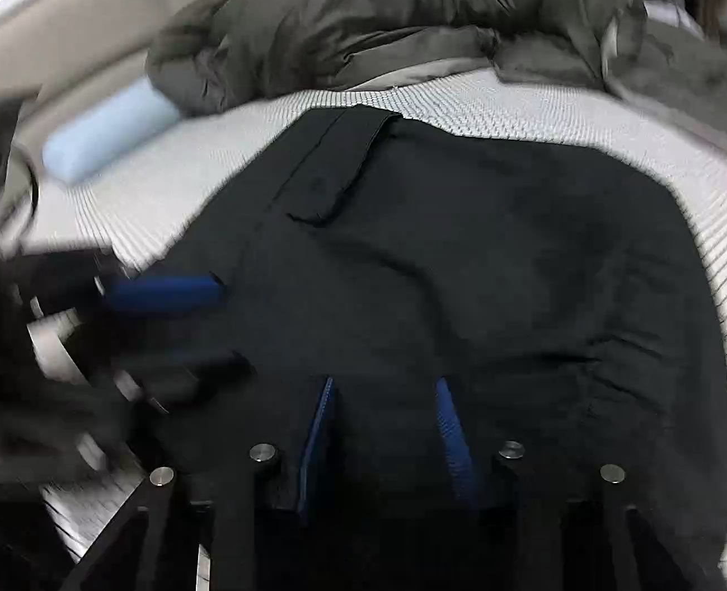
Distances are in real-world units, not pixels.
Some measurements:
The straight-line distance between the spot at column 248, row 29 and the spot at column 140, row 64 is 698 millimetres.
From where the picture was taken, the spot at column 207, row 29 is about 610 millimetres away.
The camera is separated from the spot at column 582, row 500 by 59 millimetres.
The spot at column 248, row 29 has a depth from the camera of 496 millimetres.
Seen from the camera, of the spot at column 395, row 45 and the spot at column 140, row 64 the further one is the spot at column 140, row 64.
